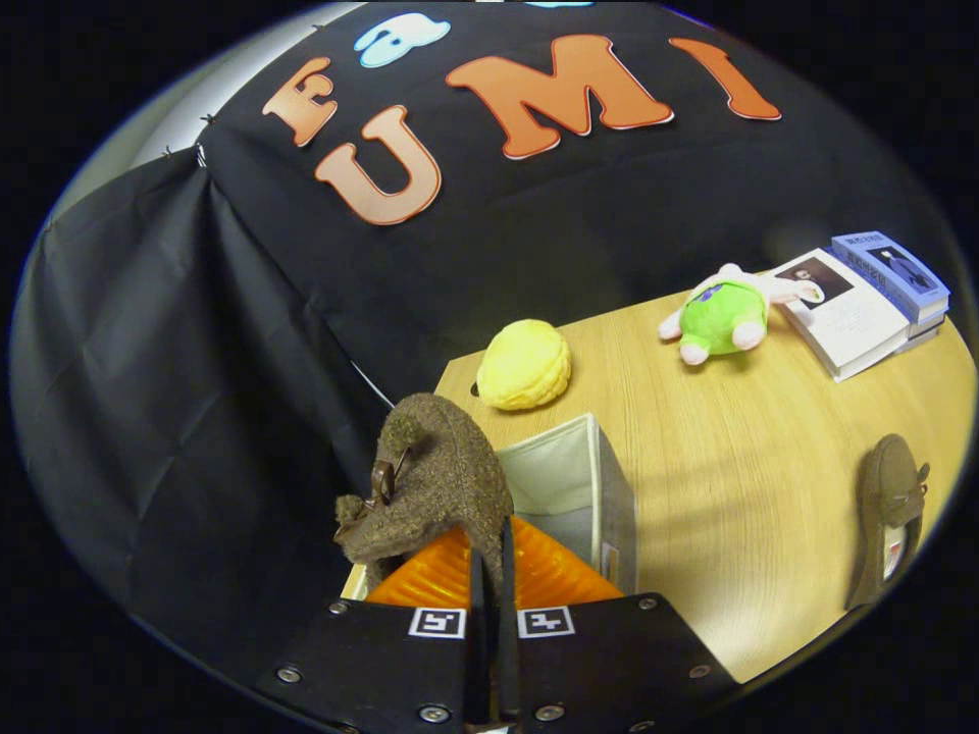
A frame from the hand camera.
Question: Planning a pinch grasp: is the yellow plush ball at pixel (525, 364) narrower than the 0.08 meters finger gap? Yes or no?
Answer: No.

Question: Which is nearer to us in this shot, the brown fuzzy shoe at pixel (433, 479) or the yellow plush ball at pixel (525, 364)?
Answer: It looks like the brown fuzzy shoe is nearer.

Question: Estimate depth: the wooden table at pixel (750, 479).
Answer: The wooden table at pixel (750, 479) sits about 0.262 meters away.

